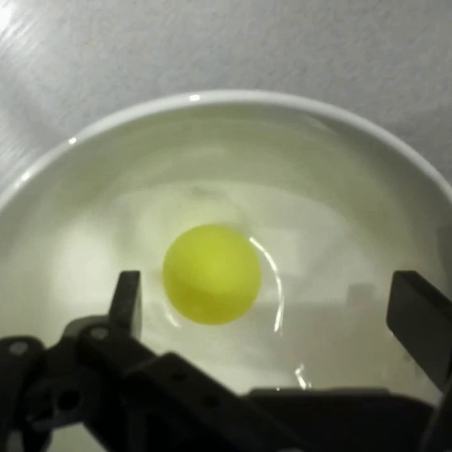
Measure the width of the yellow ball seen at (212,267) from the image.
3.9 cm
